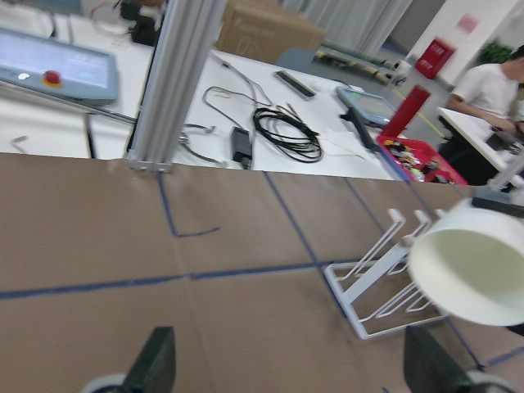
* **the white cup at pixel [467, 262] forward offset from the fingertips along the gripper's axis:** 0.16 m
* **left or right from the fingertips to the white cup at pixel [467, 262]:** Right
